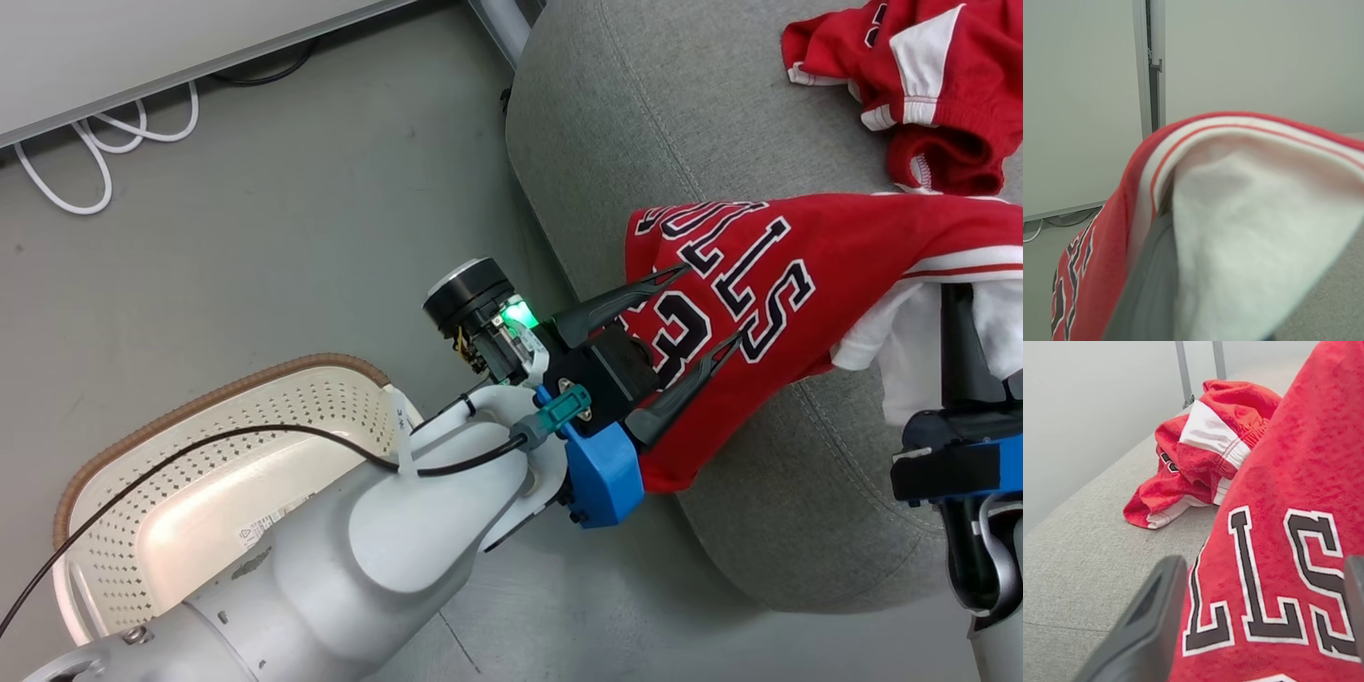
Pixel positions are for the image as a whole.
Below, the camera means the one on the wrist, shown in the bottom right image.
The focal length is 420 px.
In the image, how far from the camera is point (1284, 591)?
16.4 centimetres

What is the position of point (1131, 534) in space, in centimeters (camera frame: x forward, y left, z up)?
(39.1, 5.5, -2.1)

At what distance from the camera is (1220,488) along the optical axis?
366mm

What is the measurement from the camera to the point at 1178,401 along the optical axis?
144.0 cm

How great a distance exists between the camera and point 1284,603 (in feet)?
0.535

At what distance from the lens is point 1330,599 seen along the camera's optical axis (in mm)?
155

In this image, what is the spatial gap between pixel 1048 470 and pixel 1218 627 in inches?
29.64

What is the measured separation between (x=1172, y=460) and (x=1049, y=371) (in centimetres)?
57.5

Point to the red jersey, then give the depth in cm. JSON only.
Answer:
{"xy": [1321, 467], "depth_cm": 15.8}

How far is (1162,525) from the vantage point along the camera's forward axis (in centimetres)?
38.3

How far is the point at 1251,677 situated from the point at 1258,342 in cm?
145.4

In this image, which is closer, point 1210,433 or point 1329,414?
point 1329,414

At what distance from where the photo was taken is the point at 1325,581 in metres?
0.156

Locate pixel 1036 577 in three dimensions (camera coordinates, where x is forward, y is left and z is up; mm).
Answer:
(384, 132, -58)

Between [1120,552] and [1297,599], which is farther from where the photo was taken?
[1120,552]

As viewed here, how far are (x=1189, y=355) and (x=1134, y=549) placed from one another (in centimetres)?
128.2

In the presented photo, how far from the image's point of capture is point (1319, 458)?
15.8 cm

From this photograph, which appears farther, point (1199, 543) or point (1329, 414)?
point (1199, 543)
